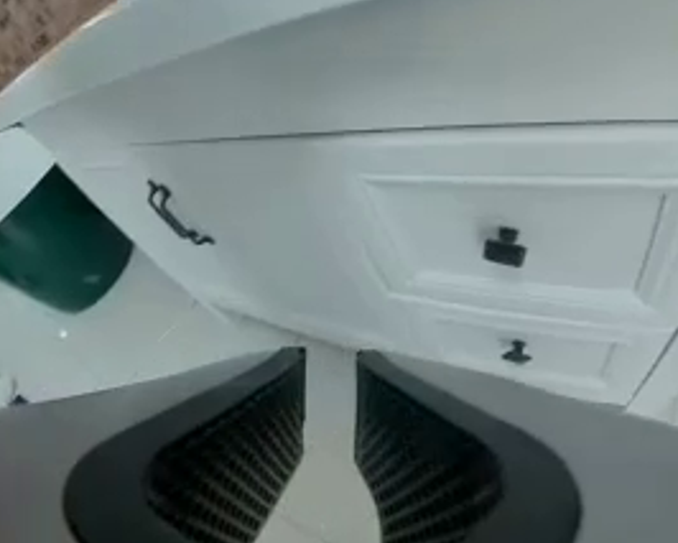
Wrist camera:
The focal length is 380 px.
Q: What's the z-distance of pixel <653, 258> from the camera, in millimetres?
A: 217
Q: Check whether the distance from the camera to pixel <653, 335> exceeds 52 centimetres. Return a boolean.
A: False
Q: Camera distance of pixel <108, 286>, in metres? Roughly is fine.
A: 1.38
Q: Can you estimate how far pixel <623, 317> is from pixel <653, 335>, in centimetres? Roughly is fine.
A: 4
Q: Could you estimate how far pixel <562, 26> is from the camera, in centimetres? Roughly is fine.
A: 13
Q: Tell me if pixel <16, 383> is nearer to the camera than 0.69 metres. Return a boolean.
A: False
